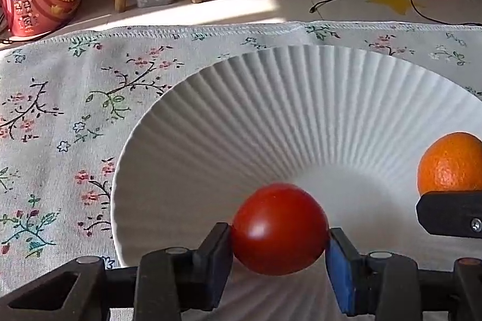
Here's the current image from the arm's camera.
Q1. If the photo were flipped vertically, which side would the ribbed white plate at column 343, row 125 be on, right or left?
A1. right

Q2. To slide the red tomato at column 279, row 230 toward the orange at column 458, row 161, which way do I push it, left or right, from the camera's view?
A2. right

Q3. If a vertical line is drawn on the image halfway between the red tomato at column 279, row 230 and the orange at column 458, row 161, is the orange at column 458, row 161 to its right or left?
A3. right

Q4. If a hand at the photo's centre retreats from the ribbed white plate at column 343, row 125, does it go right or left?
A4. left

